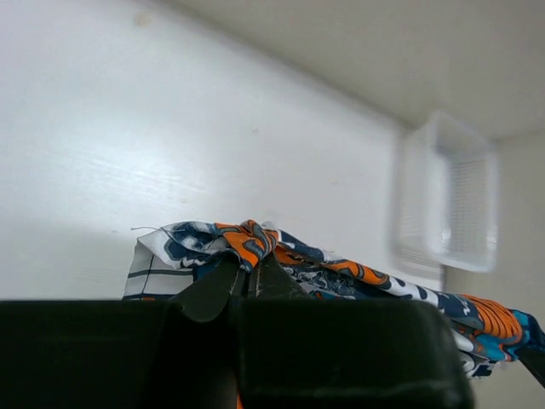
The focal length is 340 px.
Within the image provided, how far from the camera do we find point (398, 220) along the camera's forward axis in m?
0.788

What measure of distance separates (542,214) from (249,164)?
0.669 m

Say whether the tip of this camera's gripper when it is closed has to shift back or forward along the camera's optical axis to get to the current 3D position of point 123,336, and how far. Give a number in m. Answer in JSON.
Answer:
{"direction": "back", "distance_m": 0.118}

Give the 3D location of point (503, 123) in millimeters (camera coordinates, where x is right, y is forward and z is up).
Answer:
(556, 774, 196)

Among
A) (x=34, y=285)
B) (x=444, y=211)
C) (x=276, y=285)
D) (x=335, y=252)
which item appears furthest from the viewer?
(x=444, y=211)

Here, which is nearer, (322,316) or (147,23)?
(322,316)

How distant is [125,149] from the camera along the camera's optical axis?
0.523m

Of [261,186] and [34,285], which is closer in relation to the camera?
[34,285]

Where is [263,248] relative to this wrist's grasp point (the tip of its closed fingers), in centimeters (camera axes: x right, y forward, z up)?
(0.4, -2.3, 0.2)

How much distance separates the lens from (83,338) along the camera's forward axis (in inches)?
1.25

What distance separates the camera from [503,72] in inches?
23.91

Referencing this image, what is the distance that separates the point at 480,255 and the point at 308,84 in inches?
22.92

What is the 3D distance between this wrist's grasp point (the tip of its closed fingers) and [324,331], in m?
0.118

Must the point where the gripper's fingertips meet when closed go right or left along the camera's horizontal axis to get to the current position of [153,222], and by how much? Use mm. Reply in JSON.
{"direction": "left", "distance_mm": 173}

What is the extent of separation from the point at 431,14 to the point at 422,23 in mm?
20

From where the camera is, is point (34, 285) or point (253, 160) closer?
point (34, 285)

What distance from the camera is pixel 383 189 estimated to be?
802 mm

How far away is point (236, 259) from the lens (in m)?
0.114

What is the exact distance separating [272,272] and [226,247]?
35 millimetres

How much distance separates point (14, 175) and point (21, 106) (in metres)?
0.099

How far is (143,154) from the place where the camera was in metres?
0.535

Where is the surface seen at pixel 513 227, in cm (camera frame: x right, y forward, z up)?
(58.8, 78.8, -4.6)

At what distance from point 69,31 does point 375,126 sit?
0.650 metres

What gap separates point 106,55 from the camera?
52.5 cm

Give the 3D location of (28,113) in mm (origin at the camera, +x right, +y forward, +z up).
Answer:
(-334, 465, 132)

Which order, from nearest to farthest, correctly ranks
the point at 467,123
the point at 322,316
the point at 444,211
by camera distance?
1. the point at 322,316
2. the point at 467,123
3. the point at 444,211

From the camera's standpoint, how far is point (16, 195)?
447mm
